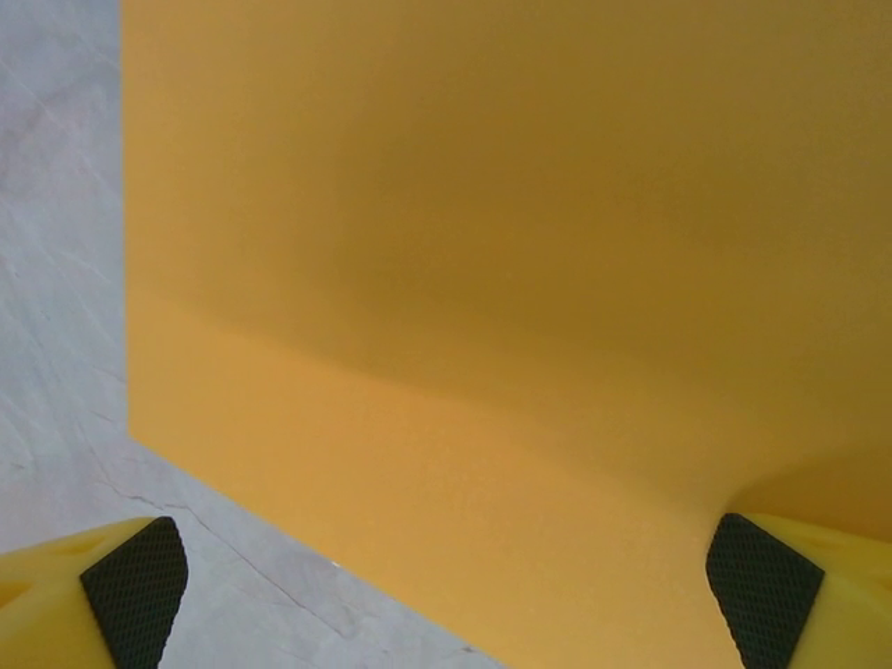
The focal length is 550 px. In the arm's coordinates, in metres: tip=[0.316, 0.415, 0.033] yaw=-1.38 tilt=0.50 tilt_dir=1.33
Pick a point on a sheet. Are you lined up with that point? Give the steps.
Sheet: pixel (487, 251)
Going straight down, the gripper lands at: (492, 487)
Error right in the picture ≈ -0.001 m
Error up in the picture ≈ 0.047 m
Picture right, in the arm's axes = (cos(yaw), sin(yaw)) = (cos(-1.38), sin(-1.38)) = (0.190, -0.982)
Picture up, in the arm's axes = (-sin(yaw), cos(yaw)) = (0.982, 0.190)
Move = error right · picture right + error up · picture up = -0.001 · (0.190, -0.982) + 0.047 · (0.982, 0.190) = (0.046, 0.010) m
New position = tip + move = (0.316, 0.415) + (0.046, 0.010) = (0.362, 0.425) m
Distance to move = √(0.046² + 0.010²) = 0.047 m
Lined up (within 0.02 m)? 0.047 ≥ 0.02, so no
